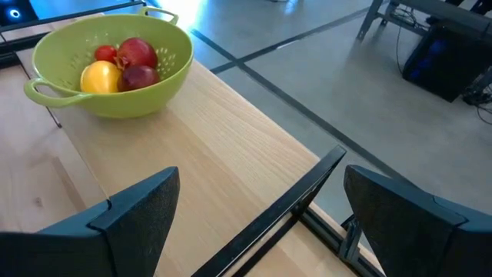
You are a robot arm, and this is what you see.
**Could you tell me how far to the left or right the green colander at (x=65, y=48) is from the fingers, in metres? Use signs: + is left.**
0.206

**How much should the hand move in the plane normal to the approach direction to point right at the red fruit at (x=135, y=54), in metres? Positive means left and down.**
(0.136, -0.045)

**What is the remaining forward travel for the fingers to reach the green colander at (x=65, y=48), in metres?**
0.190

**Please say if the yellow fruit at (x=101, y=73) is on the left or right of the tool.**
left

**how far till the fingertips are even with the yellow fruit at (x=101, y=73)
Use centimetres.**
18.0

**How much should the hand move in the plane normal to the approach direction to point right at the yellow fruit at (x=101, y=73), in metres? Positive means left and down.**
(0.165, -0.026)

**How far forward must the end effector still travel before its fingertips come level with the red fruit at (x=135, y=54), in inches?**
8.1

